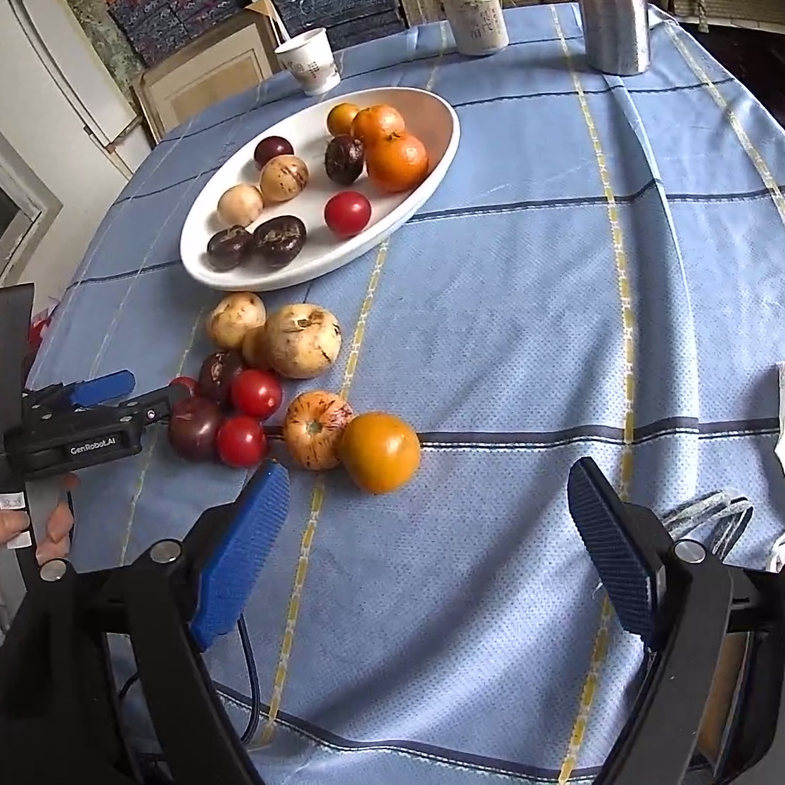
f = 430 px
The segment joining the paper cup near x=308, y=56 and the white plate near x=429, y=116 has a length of 26.5cm.
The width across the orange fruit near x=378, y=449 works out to 3.5cm.
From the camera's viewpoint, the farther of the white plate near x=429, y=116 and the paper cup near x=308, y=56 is the paper cup.
